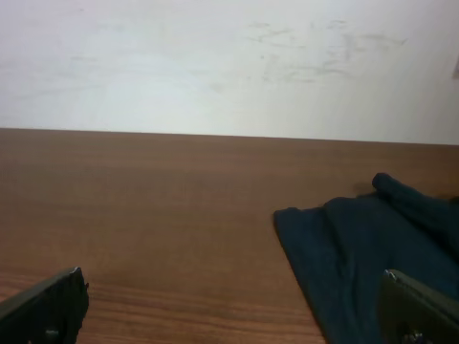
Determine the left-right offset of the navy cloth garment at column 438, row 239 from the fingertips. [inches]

Right by 9.1 inches

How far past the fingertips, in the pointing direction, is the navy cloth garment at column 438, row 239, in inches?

Approximately 8.3 inches

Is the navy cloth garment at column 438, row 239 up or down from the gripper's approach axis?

Down

